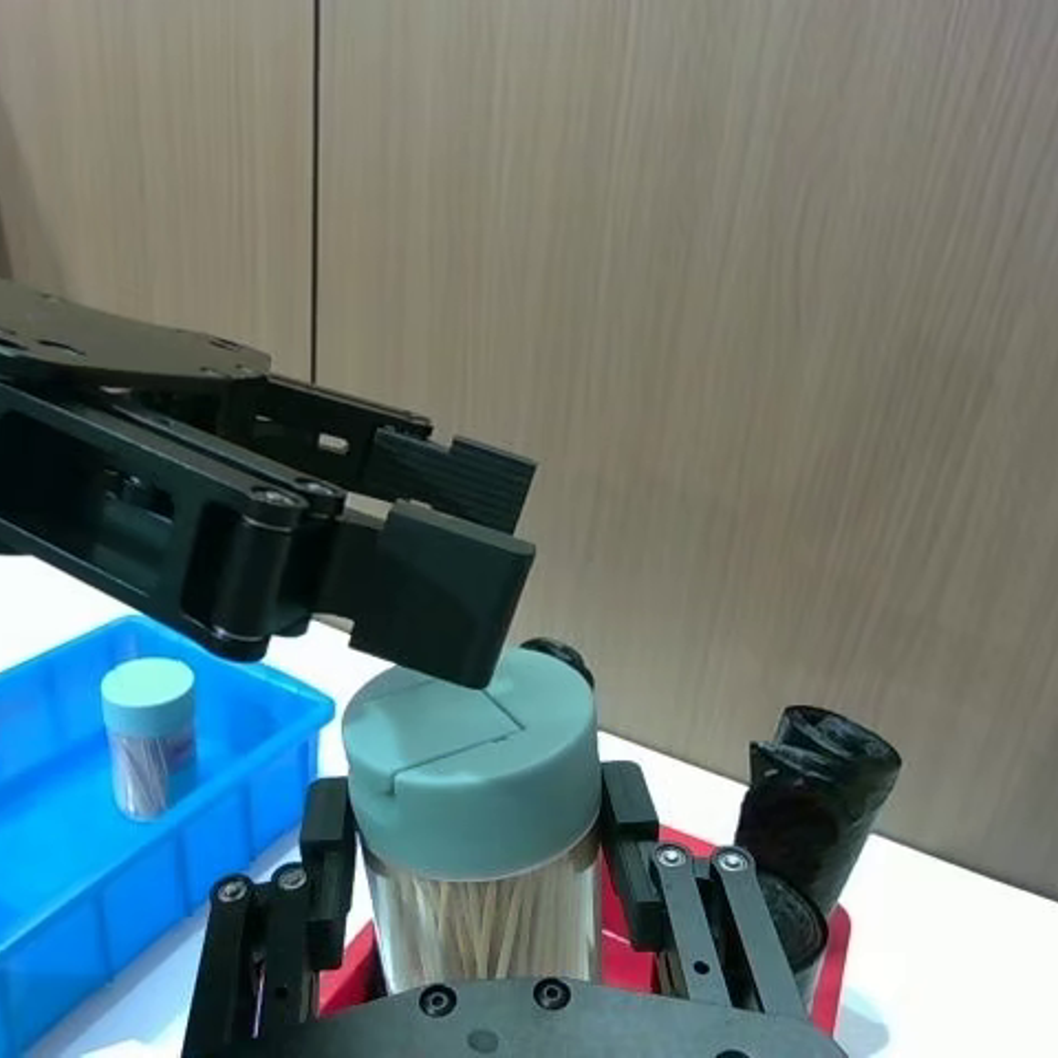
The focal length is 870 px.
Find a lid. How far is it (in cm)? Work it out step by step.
Position in the image: (472, 783)
Endpoints: (348, 781), (595, 752)
Size in the image = √((595 − 348)² + (781 − 752)²) = 249 px
Physical size ≈ 3.6 cm
Distance from the camera = focal length × physical size / size in the image = 870 × 3.6 / 249 = 12.6 cm
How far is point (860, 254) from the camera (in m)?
0.45
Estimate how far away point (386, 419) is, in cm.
18.1
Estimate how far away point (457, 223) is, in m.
0.56
